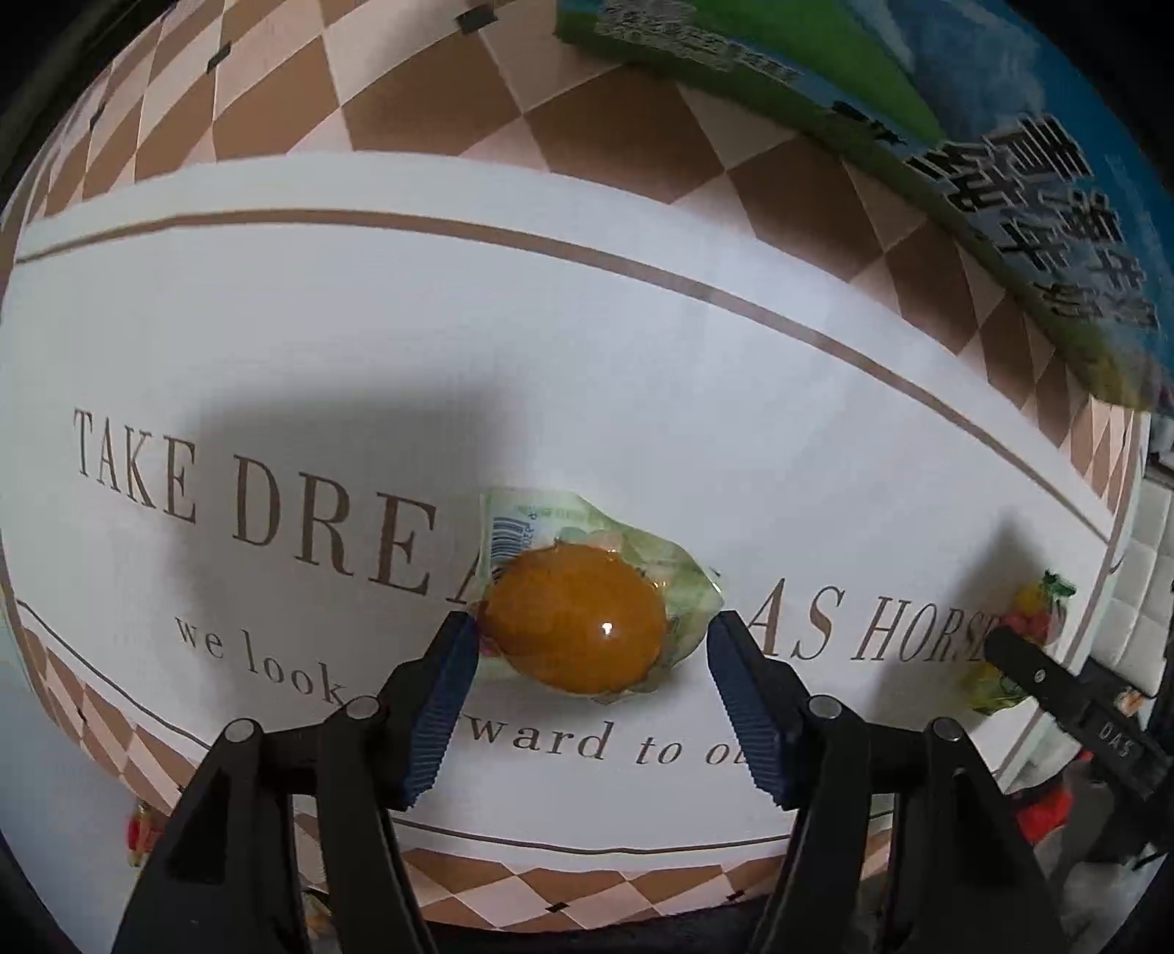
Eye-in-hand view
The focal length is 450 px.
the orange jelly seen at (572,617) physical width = 44 millimetres
